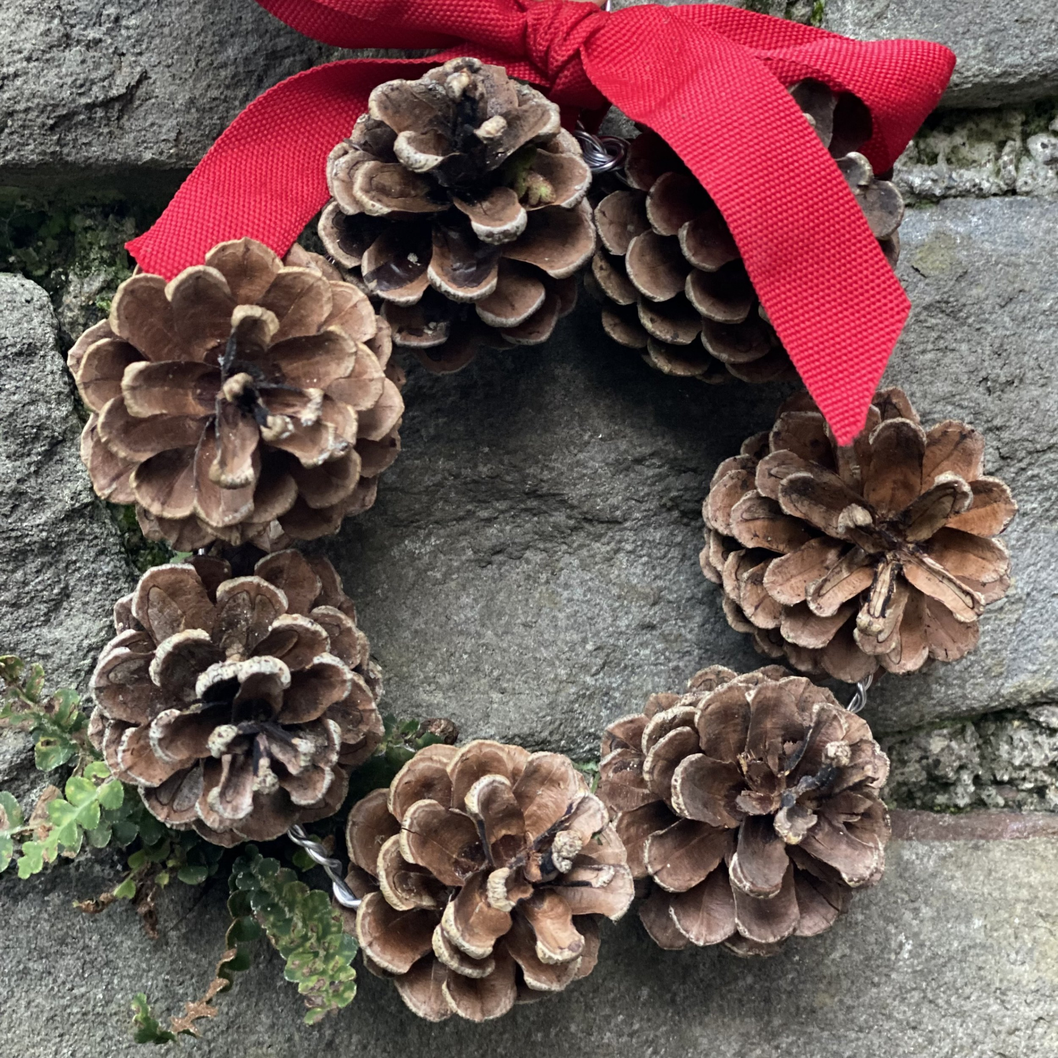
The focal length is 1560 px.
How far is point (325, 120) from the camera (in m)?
0.340
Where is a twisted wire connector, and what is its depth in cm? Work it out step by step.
Position in the image: (327, 867)
Endpoints: (294, 824), (357, 908)
Size in pixels = √((357 − 294)² + (908 − 824)²) = 105 px
True size ≈ 2.2 cm
Distance from the camera = focal length × true size / size in pixels = 1560 × 2.2 / 105 = 32.7 cm
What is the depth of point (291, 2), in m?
0.337
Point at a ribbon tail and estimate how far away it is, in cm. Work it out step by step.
Position in the image: (266, 166)
Endpoints: (145, 270), (429, 58)
Size in pixels = √((429 − 145)² + (270 − 58)²) = 354 px
True size ≈ 7.6 cm
Distance from the camera = focal length × true size / size in pixels = 1560 × 7.6 / 354 = 33.5 cm
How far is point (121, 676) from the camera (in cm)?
30.5
